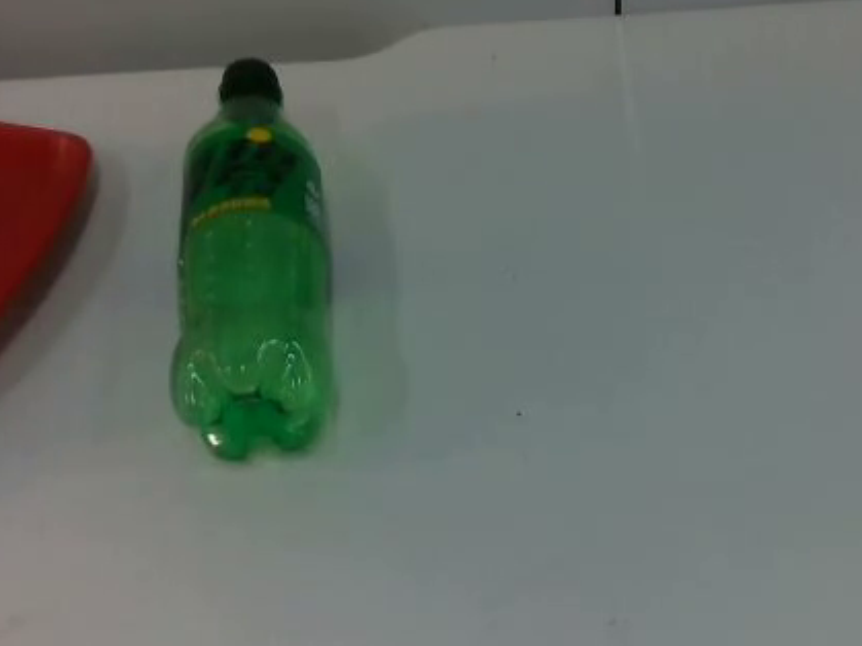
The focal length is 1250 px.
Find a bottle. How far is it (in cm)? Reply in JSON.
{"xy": [252, 371], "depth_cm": 48.8}
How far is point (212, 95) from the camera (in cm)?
69.0
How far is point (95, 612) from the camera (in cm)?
47.1
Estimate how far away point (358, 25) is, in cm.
72.7
